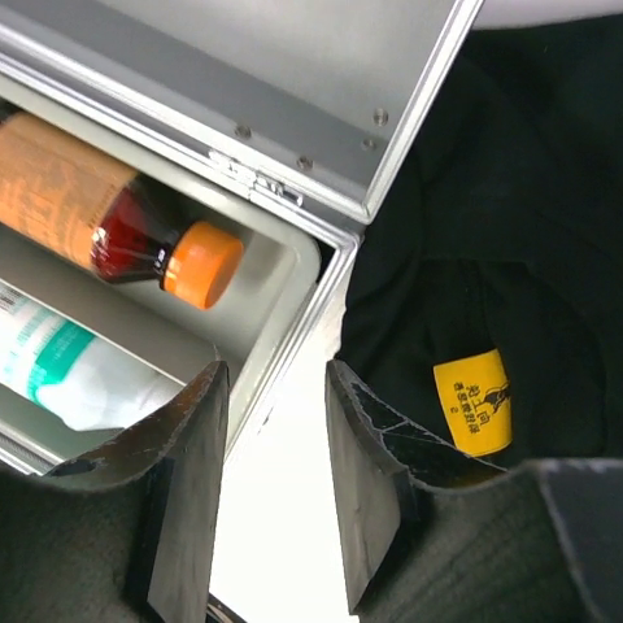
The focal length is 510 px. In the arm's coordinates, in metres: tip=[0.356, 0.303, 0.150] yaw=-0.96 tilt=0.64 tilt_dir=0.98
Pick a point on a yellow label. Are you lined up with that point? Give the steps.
Yellow label: pixel (474, 395)
Going straight down, the gripper lands at: (292, 347)
Error right in the image: about 0.069 m
Error up in the image: about -0.043 m
Image right, in the arm's axes = (cos(yaw), sin(yaw)) = (cos(-0.96), sin(-0.96)) = (0.574, -0.819)
Image up, in the arm's axes = (-sin(yaw), cos(yaw)) = (0.819, 0.574)
Move = error right * image right + error up * image up = 0.069 * (0.574, -0.819) + (-0.043) * (0.819, 0.574) = (0.004, -0.081) m
Goal = tip + move = (0.356, 0.303) + (0.004, -0.081) = (0.360, 0.222) m
Length of the move = sqrt(0.004^2 + (-0.081)^2) = 0.081 m
Lined up (within 0.02 m)? 0.081 >= 0.02, so no
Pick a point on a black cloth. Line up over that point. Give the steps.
Black cloth: pixel (532, 234)
Going straight down, the gripper lands at: (292, 347)
Error right in the image: about 0.085 m
Error up in the image: about 0.029 m
Image right, in the arm's axes = (cos(yaw), sin(yaw)) = (cos(-0.96), sin(-0.96)) = (0.574, -0.819)
Image up, in the arm's axes = (-sin(yaw), cos(yaw)) = (0.819, 0.574)
Move = error right * image right + error up * image up = 0.085 * (0.574, -0.819) + 0.029 * (0.819, 0.574) = (0.073, -0.053) m
Goal = tip + move = (0.356, 0.303) + (0.073, -0.053) = (0.429, 0.250) m
Length of the move = sqrt(0.073^2 + (-0.053)^2) = 0.090 m
Lined up to begin with (within 0.02 m)? 0.090 >= 0.02, so no
